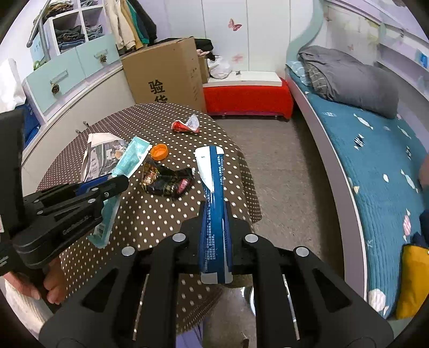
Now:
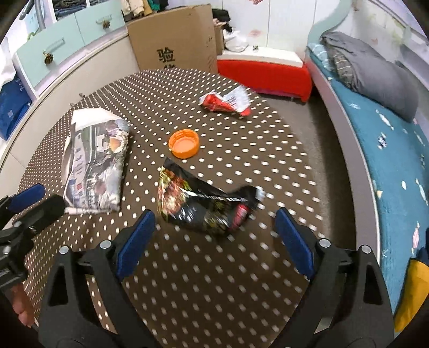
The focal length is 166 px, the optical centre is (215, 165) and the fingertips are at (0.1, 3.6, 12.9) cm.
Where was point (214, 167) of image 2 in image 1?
[175, 163]
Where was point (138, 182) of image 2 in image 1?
[132, 175]
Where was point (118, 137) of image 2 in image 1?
[120, 150]
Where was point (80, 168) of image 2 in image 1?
[95, 170]
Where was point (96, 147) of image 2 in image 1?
[106, 157]
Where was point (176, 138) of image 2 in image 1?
[155, 149]
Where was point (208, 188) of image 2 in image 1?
[167, 171]
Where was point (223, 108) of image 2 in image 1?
[184, 129]
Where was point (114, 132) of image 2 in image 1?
[118, 147]
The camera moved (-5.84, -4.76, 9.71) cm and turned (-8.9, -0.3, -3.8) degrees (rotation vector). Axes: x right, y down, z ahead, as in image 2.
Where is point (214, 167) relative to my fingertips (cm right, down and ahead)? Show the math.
Same point in image 1: (175, 163)
Lens distortion: small
Corrected for the turn = (175, 163) rotated by (8.9, 0.3, 3.8) degrees = (176, 134)
Disparity in x = 176 - 214 = -38 px
Pixels from centre = 176 - 215 = -39 px
Depth = (focal length * move right - pixels from centre * move ahead) / disparity = (166 * (-5.84) - (-39) * 9.71) / (-38) = (-969.44 - (-378.69)) / (-38) = -590.75 / (-38) = 15.5 cm
Right of the camera = (x - centre x) * depth / focal length = (214 - 215) * 15.5 / 166 = -0.1 cm
Down from the camera = (y - centre y) * depth / focal length = (167 - 165) * 15.5 / 166 = 0.2 cm
Offset = (right, down, depth) - fingertips = (-0.1, 0.2, 15.5) - (0.1, 3.6, 12.9) = (-0.2, -3.4, 2.6) cm
Between the fingers? no
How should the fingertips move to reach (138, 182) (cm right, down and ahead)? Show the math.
Same point in image 1: (132, 175)
Lens distortion: small
Corrected for the turn = (132, 175) rotated by (8.9, 0.3, 3.8) degrees = (133, 144)
Disparity in y = 144 - 182 = -38 px
Pixels from centre = 144 - 165 = -21 px
Depth = (focal length * move down - pixels from centre * move ahead) / disparity = (166 * (-4.76) - (-21) * 9.71) / (-38) = (-790.16 - (-203.91)) / (-38) = -586.25 / (-38) = 15.4 cm
Right of the camera ≈ -7.8 cm
Down from the camera ≈ 1.7 cm
Offset = (right, down, depth) - fingertips = (-7.8, 1.7, 15.4) - (0.1, 3.6, 12.9) = (-7.9, -1.9, 2.5) cm
Between the fingers? no
